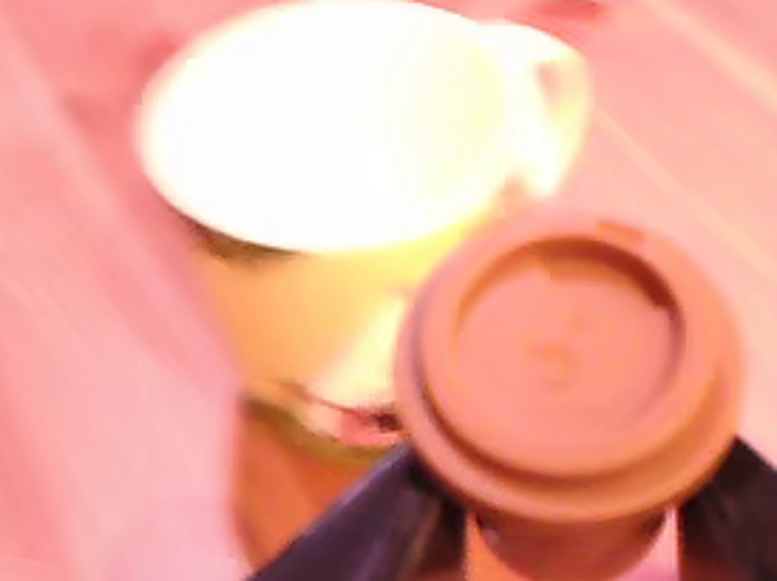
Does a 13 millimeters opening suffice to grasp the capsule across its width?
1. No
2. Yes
1
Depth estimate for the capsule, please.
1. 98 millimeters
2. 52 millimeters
1
